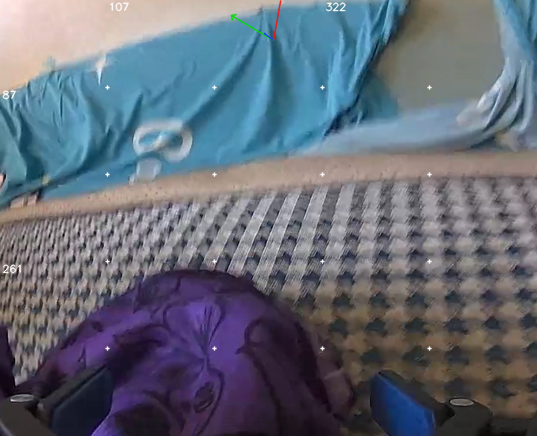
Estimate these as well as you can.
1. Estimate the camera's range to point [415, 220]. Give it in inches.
Point [415, 220] sits about 13.3 inches away.
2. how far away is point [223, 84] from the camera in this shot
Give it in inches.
Roughly 17.6 inches.
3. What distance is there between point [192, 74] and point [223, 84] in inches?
I'd say 1.6 inches.
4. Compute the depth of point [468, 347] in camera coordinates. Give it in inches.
It's 9.0 inches away.
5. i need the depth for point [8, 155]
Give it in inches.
That's 21.7 inches.
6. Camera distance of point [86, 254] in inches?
Roughly 16.4 inches from the viewpoint.
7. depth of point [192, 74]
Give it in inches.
The depth is 18.0 inches.
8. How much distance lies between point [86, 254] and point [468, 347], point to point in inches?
approx 14.0 inches
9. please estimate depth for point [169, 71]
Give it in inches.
Maybe 18.2 inches.
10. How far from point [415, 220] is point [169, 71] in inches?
Approximately 12.0 inches.
